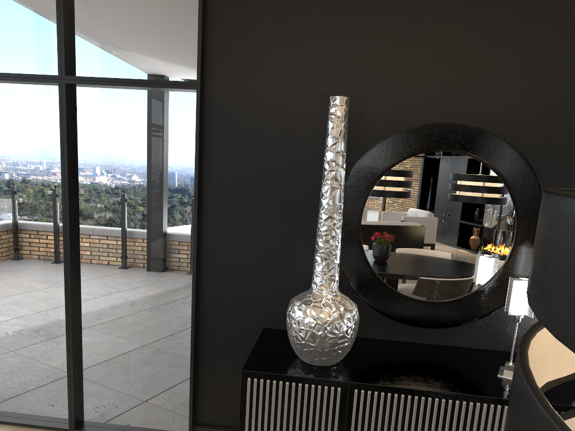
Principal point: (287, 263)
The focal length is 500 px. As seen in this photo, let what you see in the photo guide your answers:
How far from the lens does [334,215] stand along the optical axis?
2.20 meters

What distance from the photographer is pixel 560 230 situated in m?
0.23

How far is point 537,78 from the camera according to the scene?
2.38 meters

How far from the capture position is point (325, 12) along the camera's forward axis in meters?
2.43

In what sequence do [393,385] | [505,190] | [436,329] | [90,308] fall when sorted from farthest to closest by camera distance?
[90,308] > [436,329] > [505,190] > [393,385]

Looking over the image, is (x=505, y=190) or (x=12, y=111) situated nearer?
(x=505, y=190)

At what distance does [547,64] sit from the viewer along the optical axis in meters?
2.36

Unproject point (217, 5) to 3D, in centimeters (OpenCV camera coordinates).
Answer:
(-35, -129, 248)

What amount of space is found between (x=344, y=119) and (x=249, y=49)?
74 centimetres

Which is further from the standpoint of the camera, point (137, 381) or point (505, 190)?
point (137, 381)

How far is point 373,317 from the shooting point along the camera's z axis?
8.85 feet

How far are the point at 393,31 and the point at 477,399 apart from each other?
5.76ft

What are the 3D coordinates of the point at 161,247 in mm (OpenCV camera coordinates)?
(-698, -88, 2756)

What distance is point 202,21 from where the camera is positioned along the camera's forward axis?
8.11ft

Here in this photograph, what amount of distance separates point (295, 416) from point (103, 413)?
55.4 inches

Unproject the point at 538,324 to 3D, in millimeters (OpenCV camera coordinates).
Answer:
(180, 44, 357)

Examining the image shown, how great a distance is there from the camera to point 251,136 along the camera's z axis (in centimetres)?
259

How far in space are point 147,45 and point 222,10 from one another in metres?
0.42

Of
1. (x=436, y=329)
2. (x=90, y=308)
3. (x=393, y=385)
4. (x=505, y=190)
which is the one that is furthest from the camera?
(x=90, y=308)

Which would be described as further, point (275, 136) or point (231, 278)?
point (231, 278)

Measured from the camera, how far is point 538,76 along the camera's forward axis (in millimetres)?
2374

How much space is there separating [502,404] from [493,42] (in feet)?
5.49

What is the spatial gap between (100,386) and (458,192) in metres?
2.31
